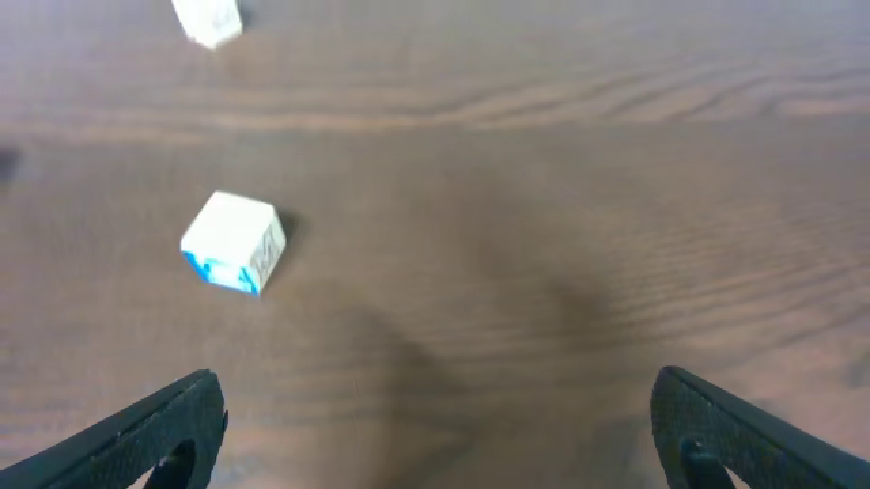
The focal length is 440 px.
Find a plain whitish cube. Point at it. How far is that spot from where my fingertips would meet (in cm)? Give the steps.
Where the fingertips would meet: pixel (430, 404), depth ≈ 9.5 cm
Plain whitish cube: pixel (234, 242), depth ≈ 18.9 cm
Ahead = object depth - fingertip depth = 18.9 - 9.5 = 9.4 cm
Right of the fingertips ≈ -8.4 cm
Down from the fingertips ≈ -3.5 cm
Distance = √(ahead² + right² + down²) = √(9.4² + (-8.4)² + (-3.5)²) = 13.1 cm
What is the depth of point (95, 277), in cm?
20.8
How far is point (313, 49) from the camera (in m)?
0.320
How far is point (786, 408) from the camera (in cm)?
19.1
